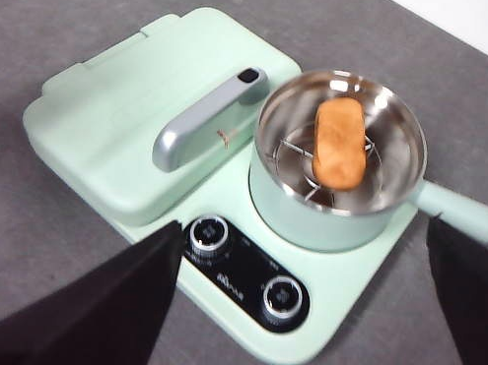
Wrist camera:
The left/right displacement of the steamer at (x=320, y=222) relative to the tool tip is 14 millimeters right.
Along the camera's viewing axis, the steamer is 369 millimeters out.
